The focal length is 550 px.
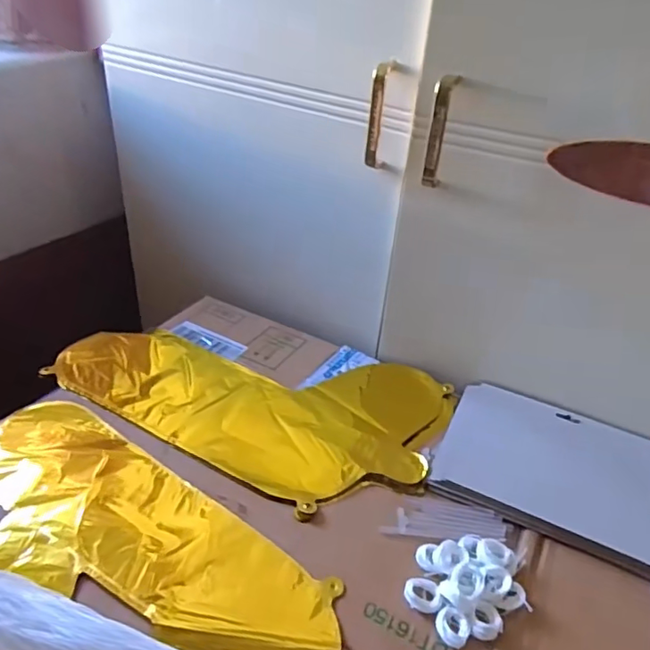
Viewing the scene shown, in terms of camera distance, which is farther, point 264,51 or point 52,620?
point 264,51

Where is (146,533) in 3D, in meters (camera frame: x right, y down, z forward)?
(-0.144, 0.168, 0.444)

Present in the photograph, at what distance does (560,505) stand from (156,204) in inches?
30.19

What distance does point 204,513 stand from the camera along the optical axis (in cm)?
46.2

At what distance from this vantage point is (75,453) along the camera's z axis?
50.6 cm

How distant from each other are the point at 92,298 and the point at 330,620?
0.972 m

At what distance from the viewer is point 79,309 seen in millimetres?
1168

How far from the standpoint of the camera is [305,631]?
1.288ft

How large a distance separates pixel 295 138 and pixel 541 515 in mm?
739

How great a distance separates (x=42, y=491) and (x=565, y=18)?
2.503ft

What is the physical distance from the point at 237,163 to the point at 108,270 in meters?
0.418

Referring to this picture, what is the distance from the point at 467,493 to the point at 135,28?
72.3 centimetres

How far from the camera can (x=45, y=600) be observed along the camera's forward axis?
1.261 feet

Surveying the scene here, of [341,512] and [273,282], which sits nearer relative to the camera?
[341,512]

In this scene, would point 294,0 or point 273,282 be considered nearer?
point 294,0

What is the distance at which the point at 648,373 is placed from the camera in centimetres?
65.8

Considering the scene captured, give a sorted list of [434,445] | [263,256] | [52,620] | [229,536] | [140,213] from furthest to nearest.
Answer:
1. [263,256]
2. [140,213]
3. [434,445]
4. [229,536]
5. [52,620]

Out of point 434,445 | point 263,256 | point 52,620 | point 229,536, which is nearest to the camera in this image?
point 52,620

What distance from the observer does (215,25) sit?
78.5cm

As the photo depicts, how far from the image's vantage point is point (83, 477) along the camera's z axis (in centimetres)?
48.6

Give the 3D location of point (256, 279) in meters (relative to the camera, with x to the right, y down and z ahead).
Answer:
(-0.134, -0.089, 1.080)

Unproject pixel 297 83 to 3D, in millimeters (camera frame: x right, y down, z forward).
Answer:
(-43, -378, 860)

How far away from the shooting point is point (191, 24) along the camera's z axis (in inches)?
30.50
